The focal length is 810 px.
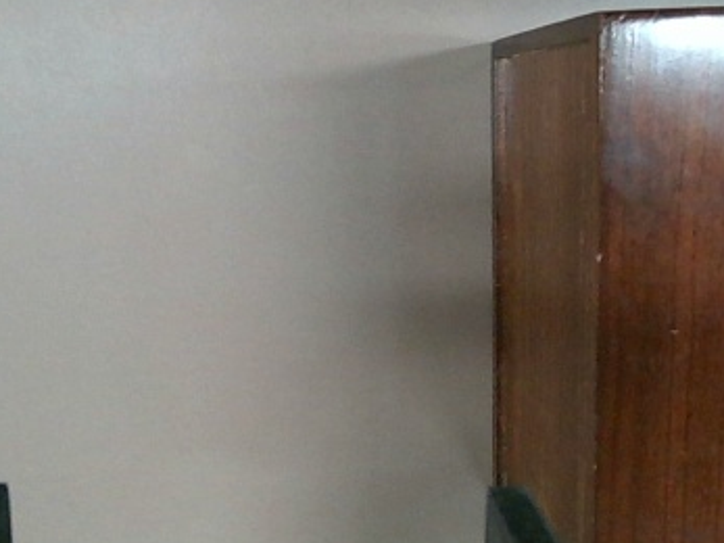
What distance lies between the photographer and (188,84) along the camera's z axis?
1.863 feet

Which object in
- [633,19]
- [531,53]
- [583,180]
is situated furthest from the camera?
[531,53]

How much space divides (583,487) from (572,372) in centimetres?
6.0

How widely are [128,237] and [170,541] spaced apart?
24.5cm

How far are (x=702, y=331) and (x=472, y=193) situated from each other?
22.8cm

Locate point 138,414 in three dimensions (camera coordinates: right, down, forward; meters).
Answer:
(-0.172, 0.109, 0.616)

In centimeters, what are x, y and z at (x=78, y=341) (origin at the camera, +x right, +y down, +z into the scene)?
(-21.5, 5.3, 60.1)

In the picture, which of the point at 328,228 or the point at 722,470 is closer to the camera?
the point at 722,470

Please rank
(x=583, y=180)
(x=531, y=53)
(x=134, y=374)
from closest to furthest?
1. (x=583, y=180)
2. (x=531, y=53)
3. (x=134, y=374)

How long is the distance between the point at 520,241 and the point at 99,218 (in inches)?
11.85

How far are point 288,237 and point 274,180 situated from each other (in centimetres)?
4.3

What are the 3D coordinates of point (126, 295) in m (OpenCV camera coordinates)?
(-0.177, 0.018, 0.596)

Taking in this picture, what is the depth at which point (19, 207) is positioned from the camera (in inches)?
22.72

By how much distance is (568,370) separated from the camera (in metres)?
0.45

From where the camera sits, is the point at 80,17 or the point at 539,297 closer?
the point at 539,297

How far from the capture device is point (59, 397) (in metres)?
0.61

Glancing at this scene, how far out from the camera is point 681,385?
41.0 centimetres

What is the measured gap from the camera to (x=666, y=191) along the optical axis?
39.0cm

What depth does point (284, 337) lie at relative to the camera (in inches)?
24.07

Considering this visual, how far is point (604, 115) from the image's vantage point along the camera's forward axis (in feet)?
1.25

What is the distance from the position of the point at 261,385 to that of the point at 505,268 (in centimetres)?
20.2

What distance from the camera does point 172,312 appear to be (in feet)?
1.97

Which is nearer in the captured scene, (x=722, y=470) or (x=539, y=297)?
(x=722, y=470)
